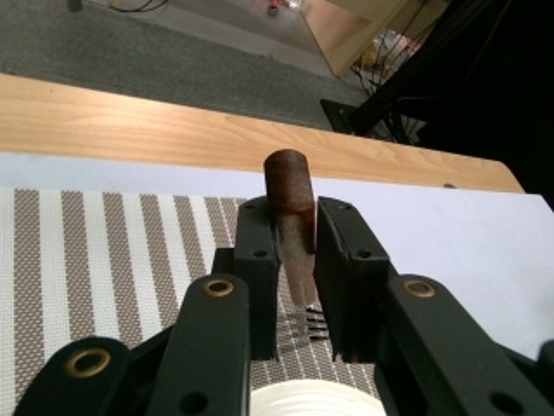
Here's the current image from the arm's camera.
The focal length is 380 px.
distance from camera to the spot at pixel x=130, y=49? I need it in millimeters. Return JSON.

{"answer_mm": 1332}

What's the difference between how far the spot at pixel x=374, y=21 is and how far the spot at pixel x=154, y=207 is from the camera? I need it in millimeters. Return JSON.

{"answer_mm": 1648}

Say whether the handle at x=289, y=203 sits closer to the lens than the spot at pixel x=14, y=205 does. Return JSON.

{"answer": true}

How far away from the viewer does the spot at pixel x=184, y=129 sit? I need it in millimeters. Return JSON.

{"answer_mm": 321}

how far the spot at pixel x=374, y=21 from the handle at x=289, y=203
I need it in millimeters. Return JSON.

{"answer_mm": 2075}

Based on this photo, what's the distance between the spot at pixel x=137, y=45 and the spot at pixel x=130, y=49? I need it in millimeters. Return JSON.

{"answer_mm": 38}

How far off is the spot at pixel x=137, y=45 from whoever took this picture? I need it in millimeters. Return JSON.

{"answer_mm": 1358}

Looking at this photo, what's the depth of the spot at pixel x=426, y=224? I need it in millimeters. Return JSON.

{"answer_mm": 406}

